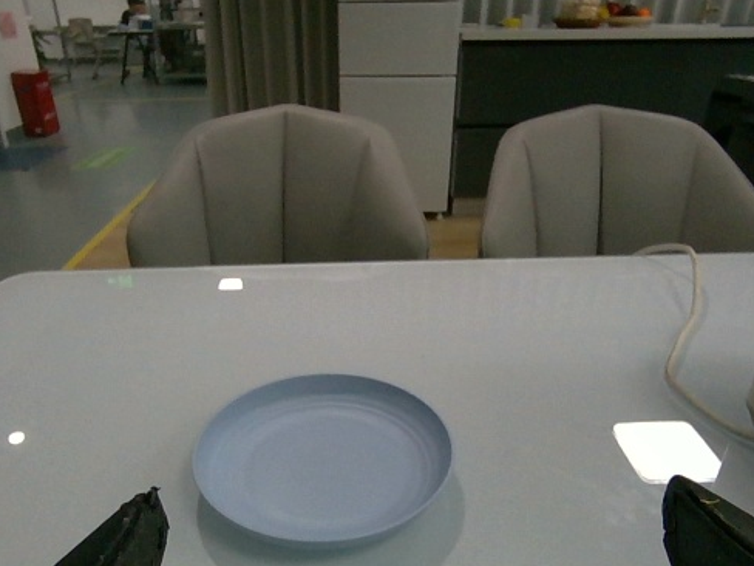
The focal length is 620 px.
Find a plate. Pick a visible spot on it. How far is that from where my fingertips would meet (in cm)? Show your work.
Where the fingertips would meet: pixel (395, 483), depth ≈ 10.2 cm
Plate: pixel (314, 461), depth ≈ 49.1 cm
Forward = object depth - fingertip depth = 49.1 - 10.2 = 38.9 cm
Right of the fingertips ≈ -3.0 cm
Down from the fingertips ≈ 6.4 cm
Total distance = √(forward² + right² + down²) = √(38.9² + (-3.0)² + 6.4²) = 39.5 cm
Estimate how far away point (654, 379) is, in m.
0.591
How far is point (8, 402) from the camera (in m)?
0.585
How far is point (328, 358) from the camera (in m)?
0.642
